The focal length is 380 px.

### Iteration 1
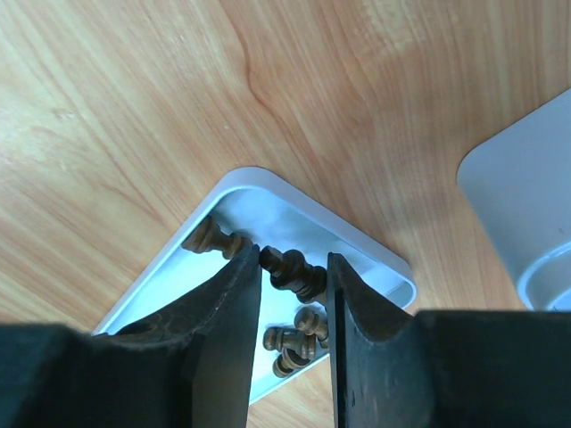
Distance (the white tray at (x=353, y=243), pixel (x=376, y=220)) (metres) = 0.013
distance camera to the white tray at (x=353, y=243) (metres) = 0.153

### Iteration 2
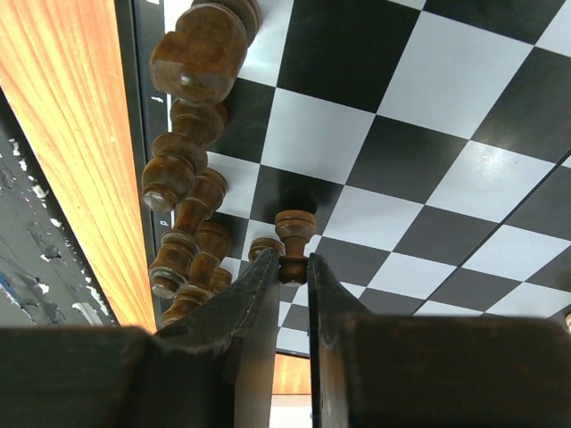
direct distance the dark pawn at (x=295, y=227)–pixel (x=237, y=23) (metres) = 0.076
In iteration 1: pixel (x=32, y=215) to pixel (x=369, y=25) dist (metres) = 0.144

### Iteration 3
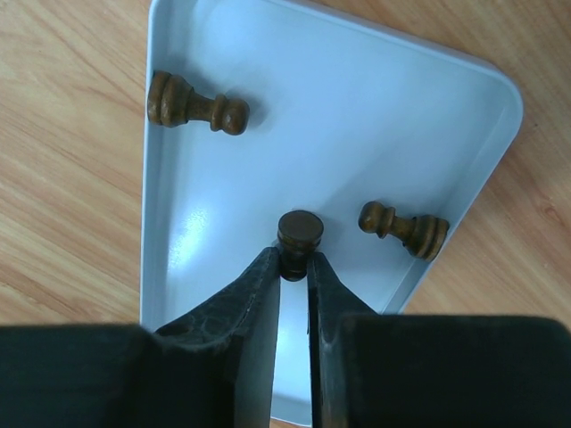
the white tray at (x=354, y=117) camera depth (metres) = 0.113
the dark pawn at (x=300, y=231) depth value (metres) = 0.131
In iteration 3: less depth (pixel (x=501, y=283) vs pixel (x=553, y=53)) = pixel (x=553, y=53)

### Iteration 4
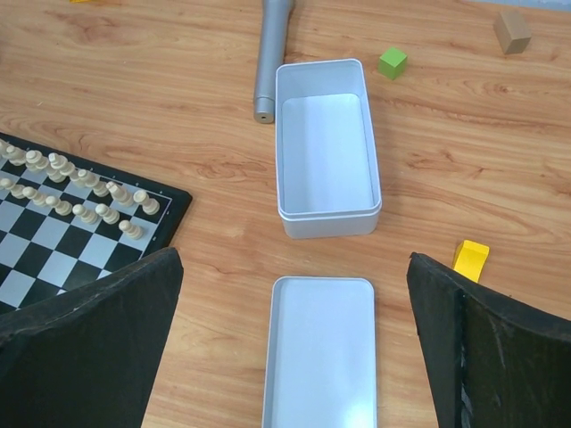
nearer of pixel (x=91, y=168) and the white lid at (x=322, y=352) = white lid at (x=322, y=352)
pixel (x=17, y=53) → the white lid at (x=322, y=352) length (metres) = 0.604
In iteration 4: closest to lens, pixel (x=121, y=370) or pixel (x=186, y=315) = pixel (x=121, y=370)
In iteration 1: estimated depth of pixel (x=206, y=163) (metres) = 0.139
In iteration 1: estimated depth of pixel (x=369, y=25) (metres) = 0.108
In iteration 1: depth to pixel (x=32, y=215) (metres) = 0.157
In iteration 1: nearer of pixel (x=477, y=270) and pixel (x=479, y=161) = pixel (x=479, y=161)
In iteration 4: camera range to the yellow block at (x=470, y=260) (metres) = 0.362
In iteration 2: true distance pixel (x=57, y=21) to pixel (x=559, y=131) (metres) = 0.163
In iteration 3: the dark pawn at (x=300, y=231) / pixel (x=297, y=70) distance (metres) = 0.052
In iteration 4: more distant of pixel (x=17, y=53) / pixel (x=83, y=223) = pixel (x=17, y=53)
